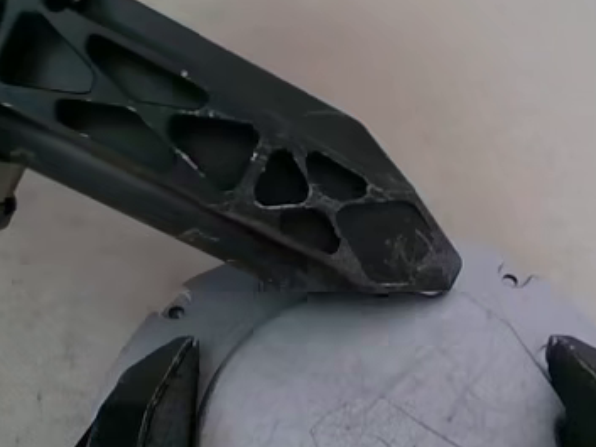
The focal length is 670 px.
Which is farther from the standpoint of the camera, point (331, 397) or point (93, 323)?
point (93, 323)

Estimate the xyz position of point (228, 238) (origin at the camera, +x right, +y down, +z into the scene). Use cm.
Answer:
(-1.0, 0.2, 9.7)

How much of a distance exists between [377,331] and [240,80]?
0.043m

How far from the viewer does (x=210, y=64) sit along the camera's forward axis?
0.300 ft

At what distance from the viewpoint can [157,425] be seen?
0.265 feet

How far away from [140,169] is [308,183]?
23 mm

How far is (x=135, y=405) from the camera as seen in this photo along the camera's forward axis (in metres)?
0.082

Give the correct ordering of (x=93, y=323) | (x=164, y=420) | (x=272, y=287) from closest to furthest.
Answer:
(x=164, y=420) < (x=272, y=287) < (x=93, y=323)

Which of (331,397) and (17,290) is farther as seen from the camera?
(17,290)

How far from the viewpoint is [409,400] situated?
9.5 centimetres

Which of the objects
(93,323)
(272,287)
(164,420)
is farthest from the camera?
(93,323)

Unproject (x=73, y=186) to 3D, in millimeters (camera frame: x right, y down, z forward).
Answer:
(-33, -5, 97)

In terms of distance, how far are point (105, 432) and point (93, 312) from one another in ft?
0.228

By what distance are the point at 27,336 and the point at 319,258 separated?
7.7 cm

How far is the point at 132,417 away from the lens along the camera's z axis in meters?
0.080

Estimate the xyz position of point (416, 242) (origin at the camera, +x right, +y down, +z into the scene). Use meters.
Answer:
(0.019, 0.003, 0.104)

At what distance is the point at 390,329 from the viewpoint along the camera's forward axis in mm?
102

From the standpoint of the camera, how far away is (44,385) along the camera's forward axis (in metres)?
0.133

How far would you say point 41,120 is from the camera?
0.087m

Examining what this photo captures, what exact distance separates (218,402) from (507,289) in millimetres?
52

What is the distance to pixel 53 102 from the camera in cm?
8.8
